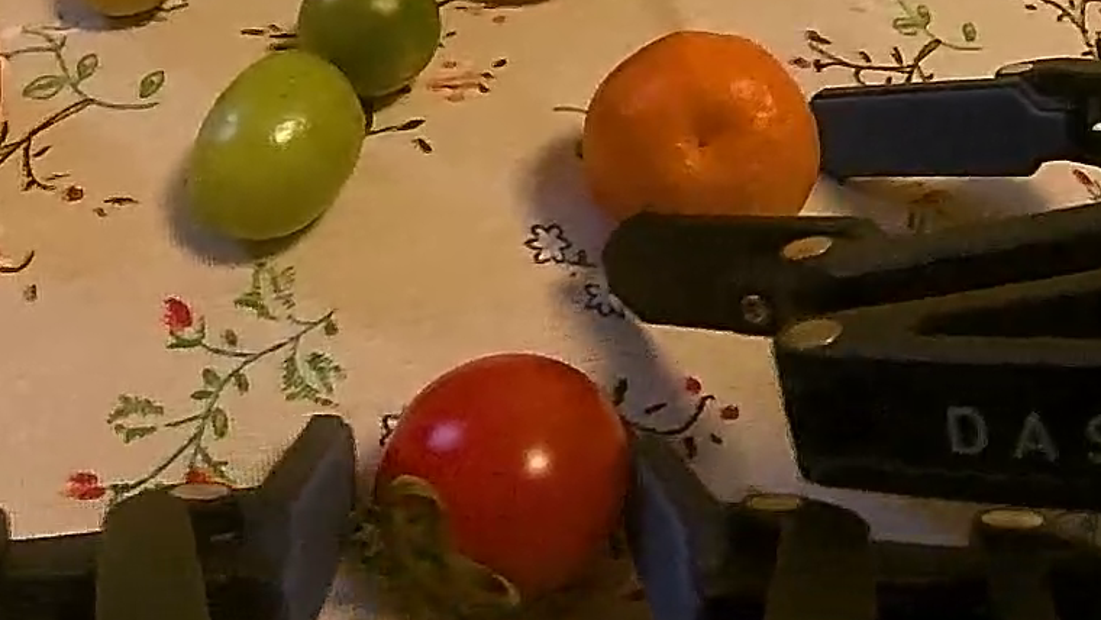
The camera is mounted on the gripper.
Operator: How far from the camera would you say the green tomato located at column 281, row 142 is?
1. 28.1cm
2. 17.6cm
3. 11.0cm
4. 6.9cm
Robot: 2.
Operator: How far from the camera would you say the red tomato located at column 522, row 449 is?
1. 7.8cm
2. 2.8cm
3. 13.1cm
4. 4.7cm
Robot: 3.
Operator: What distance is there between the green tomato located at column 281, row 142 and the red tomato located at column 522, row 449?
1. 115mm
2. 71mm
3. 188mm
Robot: 2.
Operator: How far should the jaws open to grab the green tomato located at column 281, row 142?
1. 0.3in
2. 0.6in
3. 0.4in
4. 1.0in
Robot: 4.
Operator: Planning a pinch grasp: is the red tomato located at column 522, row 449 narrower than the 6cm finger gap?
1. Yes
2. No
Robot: 1.
